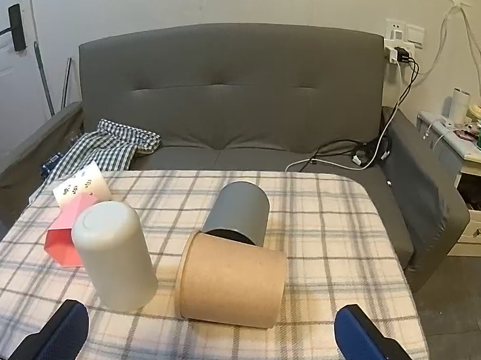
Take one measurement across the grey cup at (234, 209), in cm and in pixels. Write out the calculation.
Real size ≈ 6.5 cm
Edges: (213, 205), (268, 217)
Size in the image = √((268 - 213)² + (217 - 205)²) = 56 px
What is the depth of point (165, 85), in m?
0.99
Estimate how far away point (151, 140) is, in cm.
104.7
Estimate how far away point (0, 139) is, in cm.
144.7
